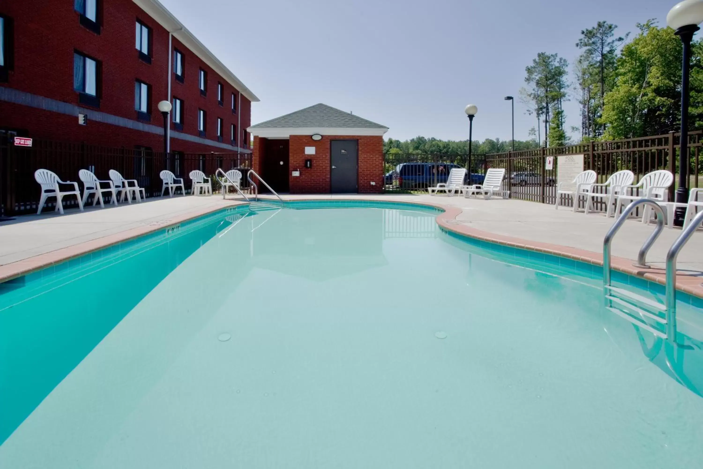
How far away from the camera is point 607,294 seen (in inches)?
163

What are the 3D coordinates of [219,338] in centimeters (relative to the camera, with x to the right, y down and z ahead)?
(-92, 73, 315)

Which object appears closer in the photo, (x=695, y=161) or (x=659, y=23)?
(x=695, y=161)

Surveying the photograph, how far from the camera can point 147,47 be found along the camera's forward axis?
17781 millimetres

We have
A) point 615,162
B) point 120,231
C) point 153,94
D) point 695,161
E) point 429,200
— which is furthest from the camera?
point 153,94

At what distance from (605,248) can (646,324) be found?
974 mm

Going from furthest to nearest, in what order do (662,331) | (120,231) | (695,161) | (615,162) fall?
(615,162) → (695,161) → (120,231) → (662,331)

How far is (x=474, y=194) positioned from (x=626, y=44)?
2854 cm

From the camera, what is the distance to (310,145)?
17.8 metres

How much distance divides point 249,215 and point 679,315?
32.1 feet

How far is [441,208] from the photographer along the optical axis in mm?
11586

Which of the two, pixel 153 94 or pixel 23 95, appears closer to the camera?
pixel 23 95

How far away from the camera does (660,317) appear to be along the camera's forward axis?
11.6 feet

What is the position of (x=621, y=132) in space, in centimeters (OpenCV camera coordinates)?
(2032, -765, 3381)

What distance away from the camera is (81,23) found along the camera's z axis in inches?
532

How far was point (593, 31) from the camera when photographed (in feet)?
135

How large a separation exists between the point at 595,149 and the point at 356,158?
373 inches

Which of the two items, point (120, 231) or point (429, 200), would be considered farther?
point (429, 200)

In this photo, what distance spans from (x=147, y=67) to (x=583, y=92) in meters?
43.0

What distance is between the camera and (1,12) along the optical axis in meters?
10.7

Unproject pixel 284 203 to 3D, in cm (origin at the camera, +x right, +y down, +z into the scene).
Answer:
(-216, -101, 1452)

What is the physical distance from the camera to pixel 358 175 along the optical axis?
719 inches

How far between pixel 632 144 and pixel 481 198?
612 centimetres
